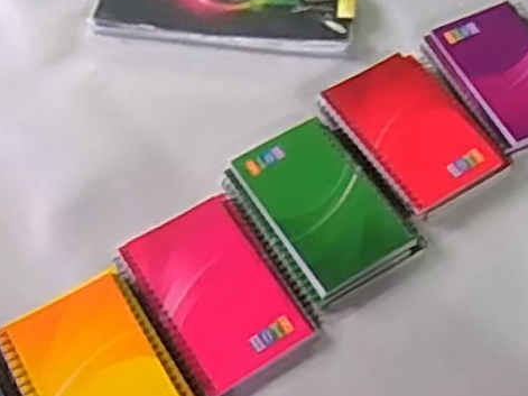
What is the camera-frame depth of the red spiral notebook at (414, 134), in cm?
63.1
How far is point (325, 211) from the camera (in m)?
0.590
